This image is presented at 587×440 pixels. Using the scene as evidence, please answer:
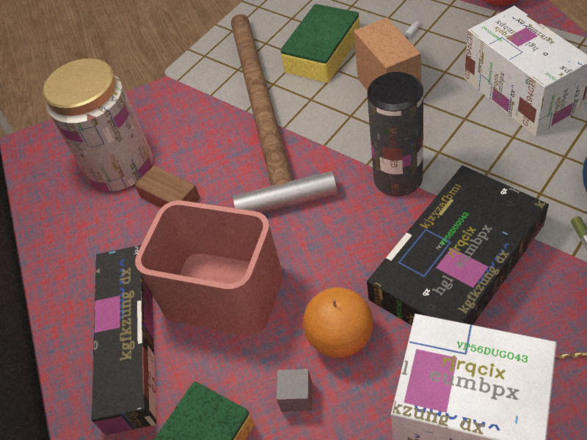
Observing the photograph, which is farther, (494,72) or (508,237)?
(494,72)

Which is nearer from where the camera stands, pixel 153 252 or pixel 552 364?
pixel 552 364

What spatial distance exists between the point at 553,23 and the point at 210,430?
0.654m

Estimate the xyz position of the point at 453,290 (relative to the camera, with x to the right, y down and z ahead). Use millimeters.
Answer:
(145, 63, 634)

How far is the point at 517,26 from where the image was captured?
30.73 inches

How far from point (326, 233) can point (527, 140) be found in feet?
0.818

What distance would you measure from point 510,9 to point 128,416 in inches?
23.61

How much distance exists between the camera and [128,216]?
79.0 centimetres

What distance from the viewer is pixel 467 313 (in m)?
0.618

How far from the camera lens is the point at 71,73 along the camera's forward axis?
0.740m

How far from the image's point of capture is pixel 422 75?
33.96 inches

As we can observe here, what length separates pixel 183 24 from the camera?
2183 millimetres

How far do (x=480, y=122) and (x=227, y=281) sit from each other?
342 mm

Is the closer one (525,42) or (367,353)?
(367,353)

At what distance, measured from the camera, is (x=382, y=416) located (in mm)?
609

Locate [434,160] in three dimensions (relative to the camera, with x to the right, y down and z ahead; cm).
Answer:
(15.6, -6.6, 77.7)

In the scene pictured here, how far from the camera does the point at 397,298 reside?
637 mm
